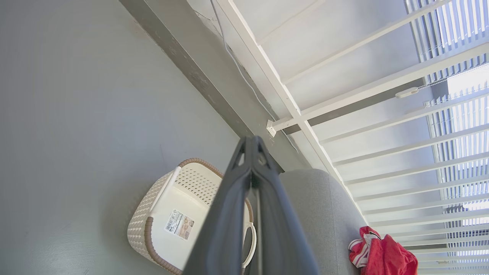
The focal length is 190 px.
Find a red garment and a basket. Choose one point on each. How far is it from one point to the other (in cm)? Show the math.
Red garment: pixel (379, 255), depth ~ 47.3 cm
Basket: pixel (169, 218), depth ~ 48.9 cm
Offset across the image ~ 56.7 cm
Depth offset = 48.9 - 47.3 = 1.6 cm
Distance = sqrt(offset across the image**2 + depth offset**2) = sqrt(56.7**2 + 1.6**2) = 56.7 cm
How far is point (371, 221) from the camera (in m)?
1.420
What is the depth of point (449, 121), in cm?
82.1
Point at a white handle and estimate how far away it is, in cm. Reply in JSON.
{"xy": [250, 225], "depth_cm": 53.0}
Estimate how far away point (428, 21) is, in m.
0.628
